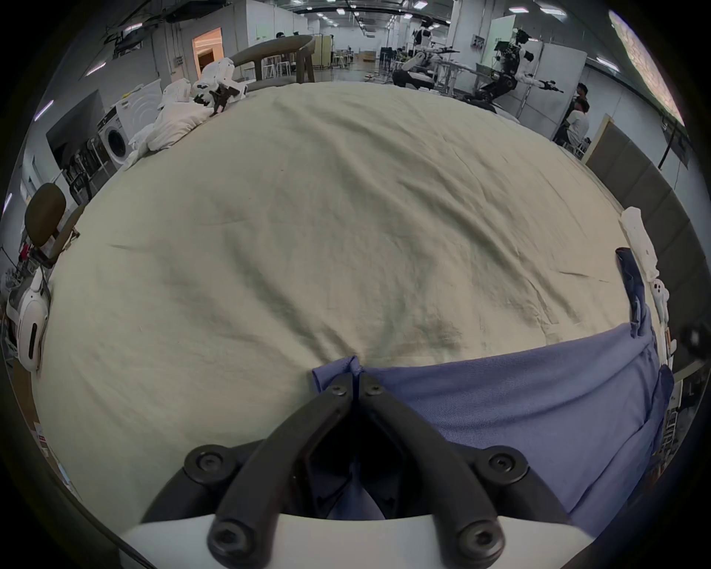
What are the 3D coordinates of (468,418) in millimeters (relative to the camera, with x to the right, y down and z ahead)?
(65, 78, 94)

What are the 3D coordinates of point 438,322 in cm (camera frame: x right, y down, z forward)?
(4.7, 2.1, 11.3)

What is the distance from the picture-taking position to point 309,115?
0.27m

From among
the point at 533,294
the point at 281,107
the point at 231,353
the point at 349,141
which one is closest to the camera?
the point at 231,353

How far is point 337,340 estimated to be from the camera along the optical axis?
0.11 m

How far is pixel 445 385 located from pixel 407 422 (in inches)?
2.01

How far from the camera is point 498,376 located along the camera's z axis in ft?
0.34

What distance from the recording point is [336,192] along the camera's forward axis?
160 mm

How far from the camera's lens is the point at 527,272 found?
13.4 cm

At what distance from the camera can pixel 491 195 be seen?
0.588ft

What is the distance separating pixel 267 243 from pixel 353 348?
0.09m

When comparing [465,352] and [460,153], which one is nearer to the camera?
[465,352]

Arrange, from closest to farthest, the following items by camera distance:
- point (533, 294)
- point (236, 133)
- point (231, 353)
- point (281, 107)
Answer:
1. point (231, 353)
2. point (533, 294)
3. point (236, 133)
4. point (281, 107)

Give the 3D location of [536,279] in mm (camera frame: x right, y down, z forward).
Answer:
(150, -5, 132)

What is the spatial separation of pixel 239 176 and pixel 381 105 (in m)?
0.33

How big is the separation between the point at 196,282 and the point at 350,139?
0.736ft

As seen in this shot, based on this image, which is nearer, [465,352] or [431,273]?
[465,352]

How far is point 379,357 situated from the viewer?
0.10 m

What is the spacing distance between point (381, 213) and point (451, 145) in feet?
0.66

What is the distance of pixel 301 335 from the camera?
0.11 m

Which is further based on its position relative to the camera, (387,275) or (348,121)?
(348,121)

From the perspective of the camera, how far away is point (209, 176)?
17.9 cm

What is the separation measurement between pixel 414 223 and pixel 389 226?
2.1 centimetres
